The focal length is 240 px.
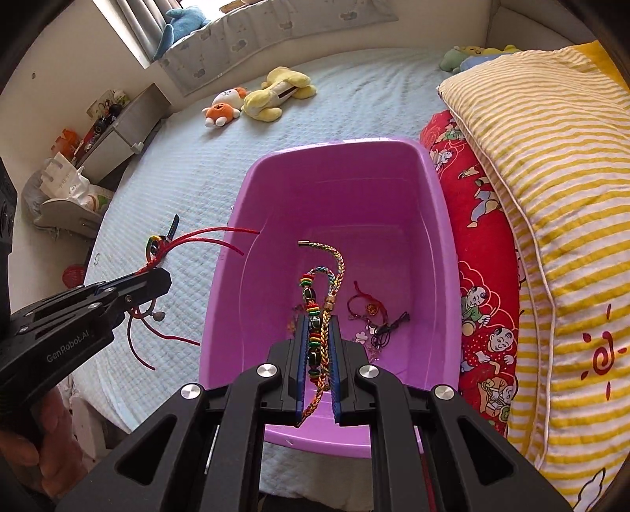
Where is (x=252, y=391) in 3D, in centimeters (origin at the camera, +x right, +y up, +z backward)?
(-2.0, -3.8, -6.6)

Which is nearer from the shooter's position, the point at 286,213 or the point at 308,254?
the point at 286,213

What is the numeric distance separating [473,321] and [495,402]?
7.6 centimetres

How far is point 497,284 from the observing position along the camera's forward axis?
165 millimetres

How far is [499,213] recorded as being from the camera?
17.9 cm

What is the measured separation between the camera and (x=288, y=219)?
415mm

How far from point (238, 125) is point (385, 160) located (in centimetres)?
65.8

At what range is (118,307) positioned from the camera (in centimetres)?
9.6

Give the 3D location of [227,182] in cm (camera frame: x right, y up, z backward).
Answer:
(-24.1, 23.3, -59.6)

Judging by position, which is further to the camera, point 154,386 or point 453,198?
point 154,386

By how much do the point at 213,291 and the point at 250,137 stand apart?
598 millimetres

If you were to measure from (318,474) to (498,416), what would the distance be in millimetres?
314

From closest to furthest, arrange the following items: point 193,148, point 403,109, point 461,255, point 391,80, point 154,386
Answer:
1. point 461,255
2. point 154,386
3. point 403,109
4. point 391,80
5. point 193,148

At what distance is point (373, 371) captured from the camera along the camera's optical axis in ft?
0.251

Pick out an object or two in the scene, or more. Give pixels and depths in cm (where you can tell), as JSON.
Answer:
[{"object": "braided beaded bracelet", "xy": [329, 284]}, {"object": "tub", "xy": [236, 236], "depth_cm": 28.9}, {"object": "bedside shelf", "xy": [118, 126]}]

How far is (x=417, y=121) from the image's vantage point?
1.680 ft

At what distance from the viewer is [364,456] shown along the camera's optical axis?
15.6 centimetres

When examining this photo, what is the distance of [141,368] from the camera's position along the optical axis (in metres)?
0.457
